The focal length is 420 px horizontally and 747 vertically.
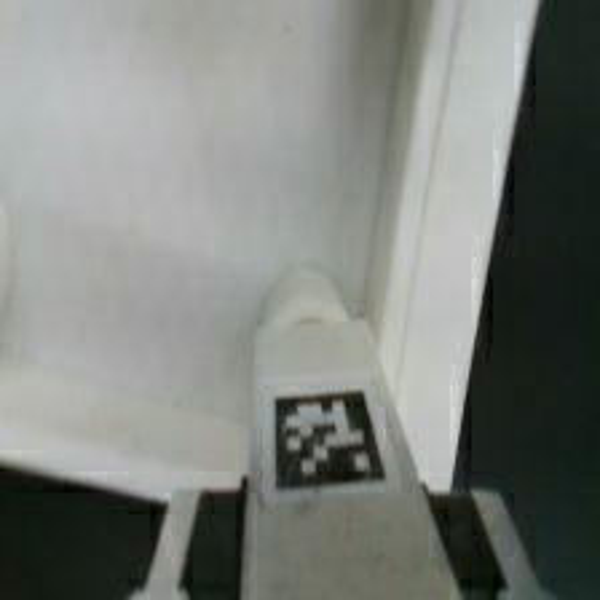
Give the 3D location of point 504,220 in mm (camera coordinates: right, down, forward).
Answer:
(70, -15, 149)

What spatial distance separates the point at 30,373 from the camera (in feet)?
0.464

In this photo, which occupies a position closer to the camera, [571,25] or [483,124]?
[483,124]

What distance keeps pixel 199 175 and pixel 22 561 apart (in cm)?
10.4

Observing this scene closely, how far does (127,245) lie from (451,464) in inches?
4.38

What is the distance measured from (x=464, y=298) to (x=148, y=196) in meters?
0.101

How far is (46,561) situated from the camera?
0.506ft

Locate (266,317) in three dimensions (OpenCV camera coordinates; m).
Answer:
(-0.013, 0.004, 0.141)

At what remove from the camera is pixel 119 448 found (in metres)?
0.124

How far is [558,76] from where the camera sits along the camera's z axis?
14.3cm

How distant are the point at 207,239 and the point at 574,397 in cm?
13.9

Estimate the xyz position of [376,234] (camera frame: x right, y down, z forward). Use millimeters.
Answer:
(24, -11, 141)

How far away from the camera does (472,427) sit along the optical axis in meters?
0.158

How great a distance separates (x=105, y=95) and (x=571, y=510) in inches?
7.44

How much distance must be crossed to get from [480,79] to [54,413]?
0.135 metres

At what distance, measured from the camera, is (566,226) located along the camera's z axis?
0.150 meters

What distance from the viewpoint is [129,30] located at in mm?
132

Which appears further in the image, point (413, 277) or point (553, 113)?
point (553, 113)

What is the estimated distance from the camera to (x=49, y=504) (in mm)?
152

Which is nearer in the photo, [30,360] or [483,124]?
[483,124]

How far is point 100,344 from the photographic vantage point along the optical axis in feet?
0.474
